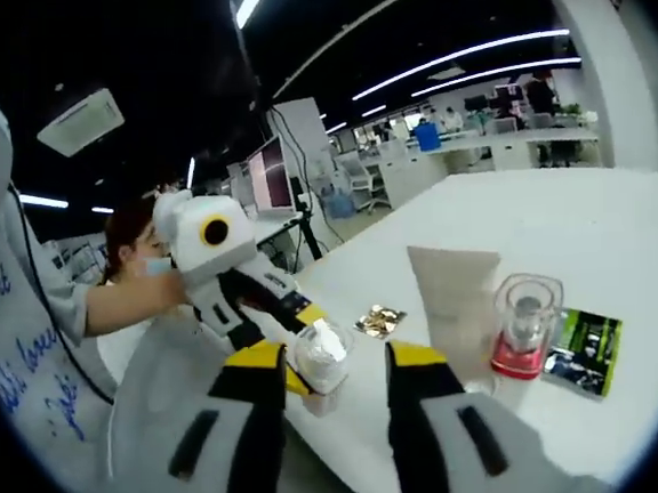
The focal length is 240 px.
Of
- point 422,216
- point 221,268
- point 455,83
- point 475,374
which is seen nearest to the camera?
point 475,374

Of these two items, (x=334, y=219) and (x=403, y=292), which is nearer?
(x=403, y=292)

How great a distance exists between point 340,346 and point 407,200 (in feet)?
9.809

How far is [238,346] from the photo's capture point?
0.490 feet

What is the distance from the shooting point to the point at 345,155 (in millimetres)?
3478

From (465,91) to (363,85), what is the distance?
7.374 ft

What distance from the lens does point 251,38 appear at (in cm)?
195.1

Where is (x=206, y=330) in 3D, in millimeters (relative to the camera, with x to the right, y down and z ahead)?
(-97, 67, 164)

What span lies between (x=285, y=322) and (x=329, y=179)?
3991 millimetres

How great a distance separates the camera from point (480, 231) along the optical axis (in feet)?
1.567

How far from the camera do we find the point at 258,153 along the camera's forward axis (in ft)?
2.499

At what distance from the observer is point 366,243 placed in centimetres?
67.3

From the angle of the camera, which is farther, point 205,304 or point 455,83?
point 455,83

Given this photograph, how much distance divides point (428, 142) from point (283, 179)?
2.558 meters

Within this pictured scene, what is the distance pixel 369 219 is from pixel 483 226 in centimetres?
276.2

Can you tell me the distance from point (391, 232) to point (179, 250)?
1.951 ft

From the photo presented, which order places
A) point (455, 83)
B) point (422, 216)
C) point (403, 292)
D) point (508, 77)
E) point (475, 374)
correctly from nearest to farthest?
point (475, 374)
point (403, 292)
point (422, 216)
point (508, 77)
point (455, 83)

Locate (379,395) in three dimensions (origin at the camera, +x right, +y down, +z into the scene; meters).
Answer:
(0.057, 0.174, 0.235)

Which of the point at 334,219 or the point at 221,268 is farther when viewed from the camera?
the point at 334,219

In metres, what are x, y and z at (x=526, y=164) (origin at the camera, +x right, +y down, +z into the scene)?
(1.758, -0.710, 1.510)

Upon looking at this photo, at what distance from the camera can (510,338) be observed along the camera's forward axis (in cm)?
9.4

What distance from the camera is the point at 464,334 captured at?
12.3 centimetres

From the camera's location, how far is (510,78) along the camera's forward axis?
2825 millimetres
